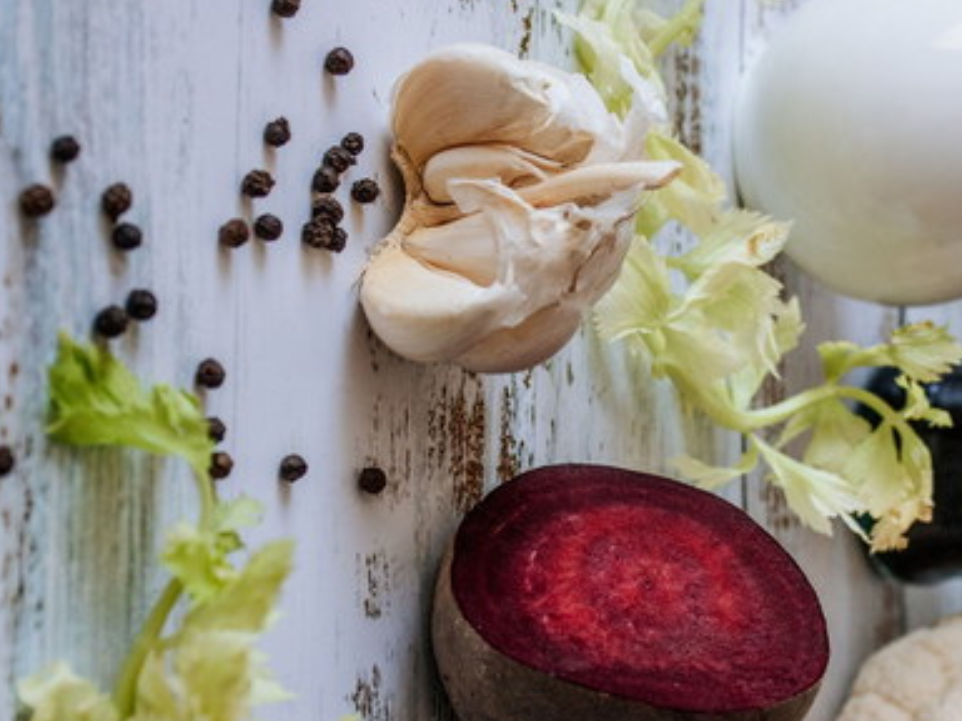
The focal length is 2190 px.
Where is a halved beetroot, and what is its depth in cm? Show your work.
Location: (625, 637)
Opposite edges: (439, 597), (815, 687)
Span in pixels = √((815 - 439)² + (687 - 597)²) = 387 px
True span ≈ 7.3 cm
Depth = focal length × true span / span in pixels = 2190 × 7.3 / 387 = 41.3 cm
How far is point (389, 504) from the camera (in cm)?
42.7
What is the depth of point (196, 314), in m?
0.391
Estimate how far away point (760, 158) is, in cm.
50.2
